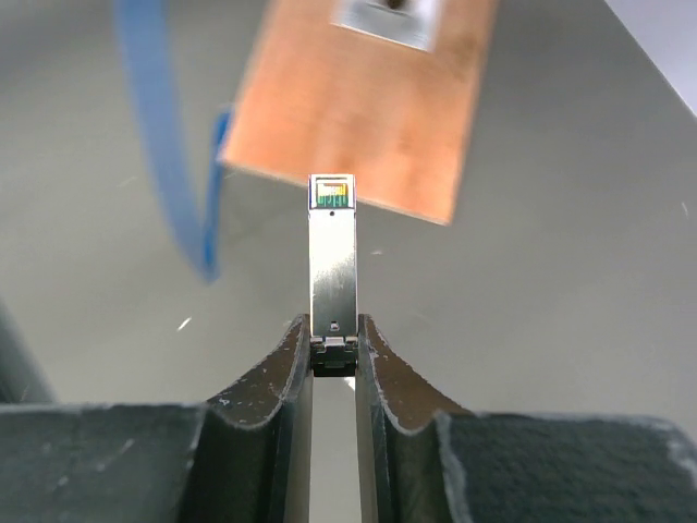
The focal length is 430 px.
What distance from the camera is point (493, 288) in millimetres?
413

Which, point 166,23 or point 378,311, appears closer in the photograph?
point 378,311

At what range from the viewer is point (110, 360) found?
0.363m

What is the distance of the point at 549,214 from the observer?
434mm

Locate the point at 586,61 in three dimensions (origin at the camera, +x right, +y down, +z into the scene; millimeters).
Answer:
(267, -229, 474)

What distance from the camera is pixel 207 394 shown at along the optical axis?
0.367m

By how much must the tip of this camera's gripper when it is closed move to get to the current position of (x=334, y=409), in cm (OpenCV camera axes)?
(-0.8, 10.7, 22.7)

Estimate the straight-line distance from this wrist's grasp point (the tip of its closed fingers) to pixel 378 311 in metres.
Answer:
0.250

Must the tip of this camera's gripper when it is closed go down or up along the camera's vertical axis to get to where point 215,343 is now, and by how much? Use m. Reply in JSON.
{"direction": "down", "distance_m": 0.049}

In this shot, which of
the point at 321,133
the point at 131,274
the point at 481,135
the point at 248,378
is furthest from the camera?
the point at 481,135

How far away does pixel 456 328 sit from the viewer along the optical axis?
0.402 meters

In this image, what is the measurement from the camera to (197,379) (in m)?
0.368

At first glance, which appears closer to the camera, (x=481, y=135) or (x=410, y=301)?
(x=410, y=301)

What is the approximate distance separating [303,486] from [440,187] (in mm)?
361

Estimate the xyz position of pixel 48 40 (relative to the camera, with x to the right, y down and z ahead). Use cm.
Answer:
(-28.8, -21.5, 40.5)

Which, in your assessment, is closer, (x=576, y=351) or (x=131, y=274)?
(x=131, y=274)

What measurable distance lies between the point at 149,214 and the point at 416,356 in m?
0.277

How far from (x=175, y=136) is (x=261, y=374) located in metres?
0.372

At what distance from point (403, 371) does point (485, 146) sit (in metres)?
0.393

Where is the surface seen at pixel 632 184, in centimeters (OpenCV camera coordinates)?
(30.5, -8.6, 45.3)

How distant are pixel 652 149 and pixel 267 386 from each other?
1.766 feet

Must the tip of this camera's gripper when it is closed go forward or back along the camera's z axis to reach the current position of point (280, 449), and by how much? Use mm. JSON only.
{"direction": "back", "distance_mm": 94}

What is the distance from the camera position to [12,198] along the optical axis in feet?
1.237

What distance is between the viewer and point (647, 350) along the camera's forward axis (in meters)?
0.422

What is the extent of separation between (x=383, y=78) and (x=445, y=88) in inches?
2.55

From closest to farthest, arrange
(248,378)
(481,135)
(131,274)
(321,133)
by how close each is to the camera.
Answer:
1. (248,378)
2. (131,274)
3. (321,133)
4. (481,135)

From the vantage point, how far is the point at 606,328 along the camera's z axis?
421 mm
